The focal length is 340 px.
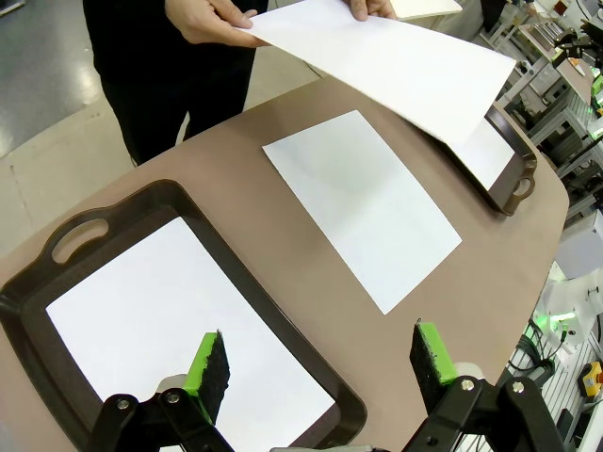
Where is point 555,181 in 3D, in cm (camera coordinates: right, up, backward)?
(68.7, 12.9, -72.7)

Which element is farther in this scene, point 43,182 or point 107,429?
point 43,182

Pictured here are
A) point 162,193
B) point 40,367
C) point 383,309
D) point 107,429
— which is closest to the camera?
point 107,429

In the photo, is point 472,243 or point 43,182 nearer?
point 472,243

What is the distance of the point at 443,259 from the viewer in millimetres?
506

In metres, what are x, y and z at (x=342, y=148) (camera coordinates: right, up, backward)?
(0.068, 0.130, -0.535)

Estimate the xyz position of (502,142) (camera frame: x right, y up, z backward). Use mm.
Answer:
(476, 204, -685)

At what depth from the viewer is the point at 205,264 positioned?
1.301 ft

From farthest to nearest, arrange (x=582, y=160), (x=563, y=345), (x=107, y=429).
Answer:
1. (x=582, y=160)
2. (x=563, y=345)
3. (x=107, y=429)

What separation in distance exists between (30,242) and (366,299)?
454 mm

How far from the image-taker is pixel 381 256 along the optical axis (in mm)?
475

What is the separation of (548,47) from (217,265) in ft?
6.808

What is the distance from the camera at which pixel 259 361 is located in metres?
0.368

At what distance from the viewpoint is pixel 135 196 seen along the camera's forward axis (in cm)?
38.1

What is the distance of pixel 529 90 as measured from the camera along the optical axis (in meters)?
2.710

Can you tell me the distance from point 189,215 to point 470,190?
0.500 m

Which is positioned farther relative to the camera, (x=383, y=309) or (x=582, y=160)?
(x=582, y=160)

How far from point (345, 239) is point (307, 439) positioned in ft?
0.877

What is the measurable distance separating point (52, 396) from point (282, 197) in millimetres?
392

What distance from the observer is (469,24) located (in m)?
1.972

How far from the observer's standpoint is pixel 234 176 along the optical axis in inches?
18.10

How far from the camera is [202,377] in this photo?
0.338 feet

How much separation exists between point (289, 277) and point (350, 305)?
88mm
